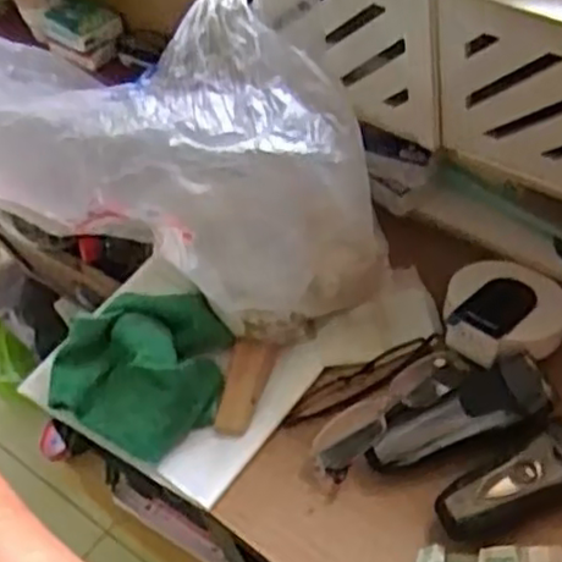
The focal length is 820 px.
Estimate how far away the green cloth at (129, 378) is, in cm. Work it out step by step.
Opposite edges: (49, 378), (223, 378)
Real size: about 13.7 cm
Size in the image = 223 - 49 = 174 px
Depth = focal length * real size / size in the image = 820 * 13.7 / 174 = 64.6 cm
